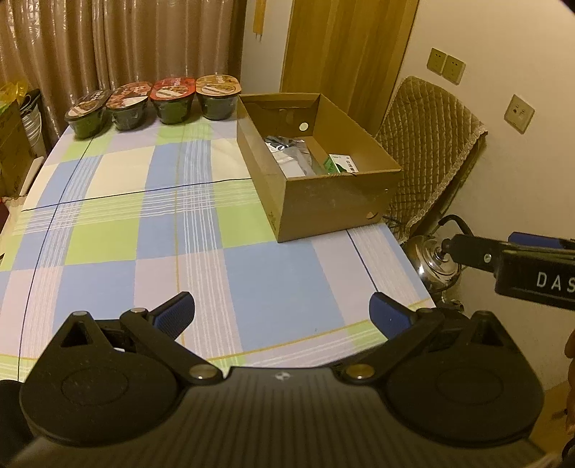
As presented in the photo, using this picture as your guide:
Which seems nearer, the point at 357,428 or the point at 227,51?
the point at 357,428

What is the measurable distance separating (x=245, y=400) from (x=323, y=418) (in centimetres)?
1.7

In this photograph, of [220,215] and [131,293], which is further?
[220,215]

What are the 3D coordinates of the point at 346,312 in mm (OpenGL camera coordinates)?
(95, -122, -373)

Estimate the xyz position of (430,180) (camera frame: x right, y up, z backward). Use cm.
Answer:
(50.7, 16.6, -80.2)

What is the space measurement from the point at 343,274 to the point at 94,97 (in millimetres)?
853

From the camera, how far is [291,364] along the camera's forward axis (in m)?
0.316

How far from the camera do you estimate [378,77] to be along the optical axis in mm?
922

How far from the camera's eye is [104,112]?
2.035 ft

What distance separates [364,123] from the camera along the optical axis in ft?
3.573

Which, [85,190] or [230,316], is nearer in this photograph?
[230,316]

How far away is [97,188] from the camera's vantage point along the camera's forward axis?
0.482 meters

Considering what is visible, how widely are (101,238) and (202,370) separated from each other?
0.457 metres

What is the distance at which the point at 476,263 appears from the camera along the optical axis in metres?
0.126

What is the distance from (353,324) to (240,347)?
16.3 cm

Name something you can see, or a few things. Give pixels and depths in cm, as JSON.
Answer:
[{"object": "steel kettle", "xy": [437, 263], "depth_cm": 66.0}, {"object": "brown cardboard box", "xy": [334, 205], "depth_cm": 41.9}, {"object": "silver foil pouch", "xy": [288, 151], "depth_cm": 46.8}, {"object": "green-and-white carton", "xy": [341, 164], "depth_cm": 52.5}]

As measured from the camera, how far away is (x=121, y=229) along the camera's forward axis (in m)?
0.423

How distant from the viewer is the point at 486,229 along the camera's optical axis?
693 millimetres
